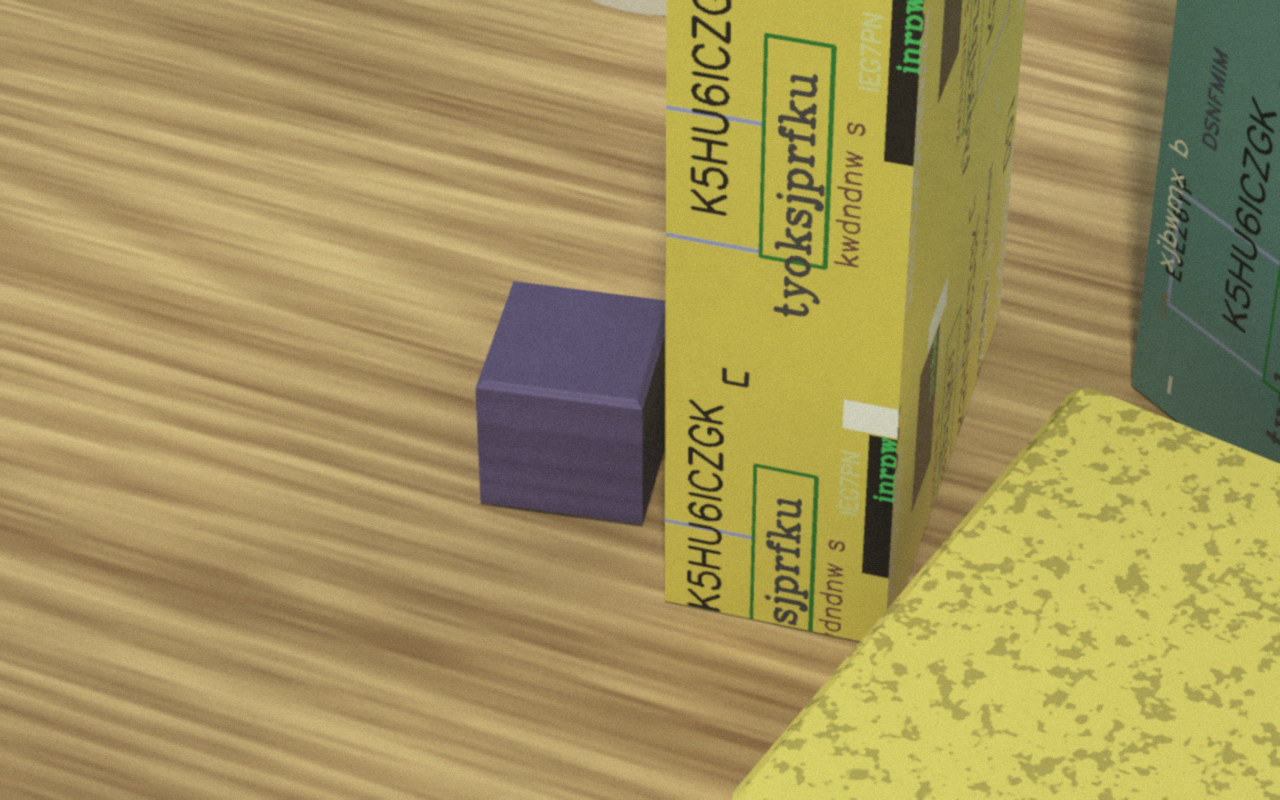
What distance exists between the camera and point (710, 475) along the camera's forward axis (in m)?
0.56

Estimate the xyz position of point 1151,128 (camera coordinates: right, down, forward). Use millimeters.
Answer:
(96, -51, 671)

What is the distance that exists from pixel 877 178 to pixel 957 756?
3.24 inches

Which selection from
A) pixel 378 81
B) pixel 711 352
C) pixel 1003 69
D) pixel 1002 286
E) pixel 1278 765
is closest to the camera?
pixel 1278 765

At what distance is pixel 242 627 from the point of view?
1.881 feet

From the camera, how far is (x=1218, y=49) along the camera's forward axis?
0.56m

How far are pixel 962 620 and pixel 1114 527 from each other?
0.102 feet

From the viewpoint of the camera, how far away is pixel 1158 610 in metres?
0.52

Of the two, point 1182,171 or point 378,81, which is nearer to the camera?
point 1182,171

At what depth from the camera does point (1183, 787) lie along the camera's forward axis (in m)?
0.50

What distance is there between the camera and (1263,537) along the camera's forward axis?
1.758ft

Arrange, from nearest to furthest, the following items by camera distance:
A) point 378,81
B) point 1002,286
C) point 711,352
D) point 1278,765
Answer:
point 1278,765 < point 711,352 < point 1002,286 < point 378,81

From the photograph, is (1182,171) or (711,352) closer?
(711,352)

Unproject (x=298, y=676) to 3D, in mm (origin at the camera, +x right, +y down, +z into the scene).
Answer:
(-54, 44, 565)

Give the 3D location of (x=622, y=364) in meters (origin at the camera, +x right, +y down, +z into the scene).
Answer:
(-0.003, -0.006, 0.579)

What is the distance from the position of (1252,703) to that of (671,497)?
0.10m

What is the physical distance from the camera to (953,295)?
0.57 m

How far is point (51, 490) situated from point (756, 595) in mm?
121

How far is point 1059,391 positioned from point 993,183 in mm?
45

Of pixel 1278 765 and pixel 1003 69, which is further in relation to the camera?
pixel 1003 69

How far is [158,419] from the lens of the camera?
0.61m

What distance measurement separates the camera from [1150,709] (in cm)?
51.0

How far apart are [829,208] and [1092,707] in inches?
3.17
